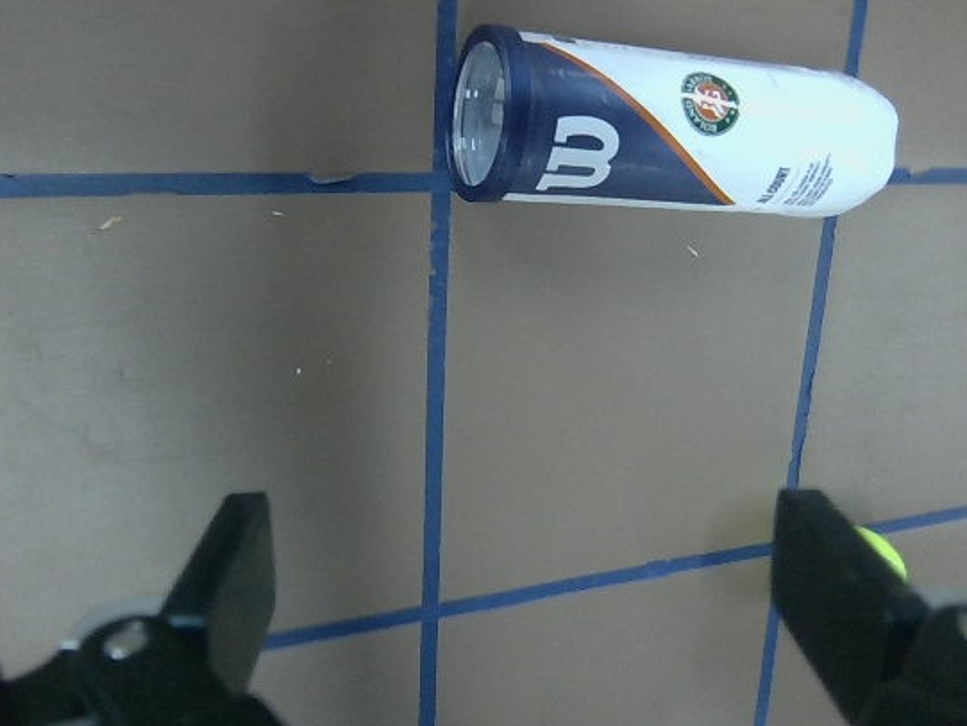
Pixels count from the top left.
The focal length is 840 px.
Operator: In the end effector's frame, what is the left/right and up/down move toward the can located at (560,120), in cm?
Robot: right by 2.4 centimetres, up by 7.5 centimetres
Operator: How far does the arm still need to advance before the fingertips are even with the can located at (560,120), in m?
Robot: about 0.202 metres
